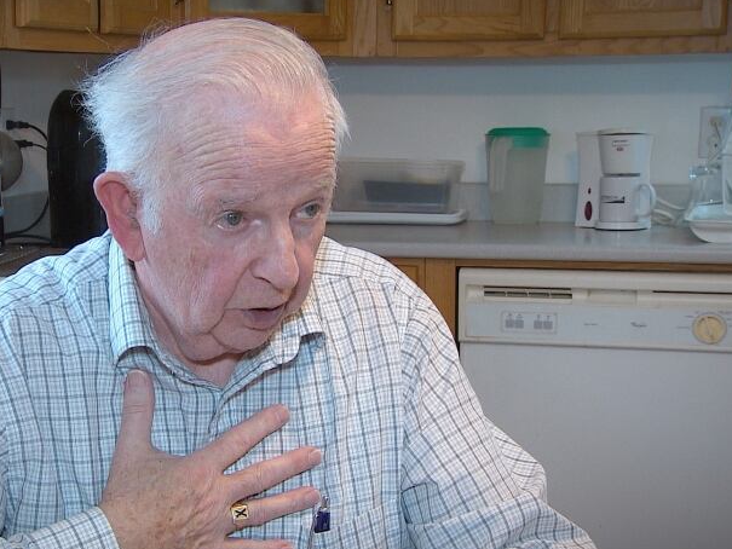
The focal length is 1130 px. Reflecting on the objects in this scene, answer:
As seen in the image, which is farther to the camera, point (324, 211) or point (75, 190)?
point (75, 190)

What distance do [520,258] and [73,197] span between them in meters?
1.06

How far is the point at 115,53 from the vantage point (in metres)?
2.93

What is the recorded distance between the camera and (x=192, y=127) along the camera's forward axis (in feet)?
3.49

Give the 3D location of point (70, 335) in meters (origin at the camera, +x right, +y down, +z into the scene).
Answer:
(-0.33, 0.07, 1.24)

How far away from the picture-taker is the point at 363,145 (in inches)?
133

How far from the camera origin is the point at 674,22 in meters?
2.80

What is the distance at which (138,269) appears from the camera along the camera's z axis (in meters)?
1.25

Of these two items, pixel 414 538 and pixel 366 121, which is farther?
pixel 366 121

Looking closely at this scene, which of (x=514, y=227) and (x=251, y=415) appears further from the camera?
(x=514, y=227)

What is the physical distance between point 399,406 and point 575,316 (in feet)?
4.55

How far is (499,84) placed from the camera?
326cm

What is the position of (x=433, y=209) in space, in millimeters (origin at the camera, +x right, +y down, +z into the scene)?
(184, -176, 3076)

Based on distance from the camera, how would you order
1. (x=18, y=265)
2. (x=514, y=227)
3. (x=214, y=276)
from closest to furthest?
(x=214, y=276) → (x=18, y=265) → (x=514, y=227)

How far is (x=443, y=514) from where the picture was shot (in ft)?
4.13

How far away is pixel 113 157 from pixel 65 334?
22 cm

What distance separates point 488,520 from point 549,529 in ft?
0.23

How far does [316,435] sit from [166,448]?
0.17 metres

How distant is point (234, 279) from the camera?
1121mm

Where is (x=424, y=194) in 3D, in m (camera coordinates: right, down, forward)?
(0.16, -0.22, 3.08)

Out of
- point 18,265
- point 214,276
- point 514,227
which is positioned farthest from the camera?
point 514,227

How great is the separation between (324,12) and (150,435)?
1.94 metres

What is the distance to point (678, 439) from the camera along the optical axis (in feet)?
8.59
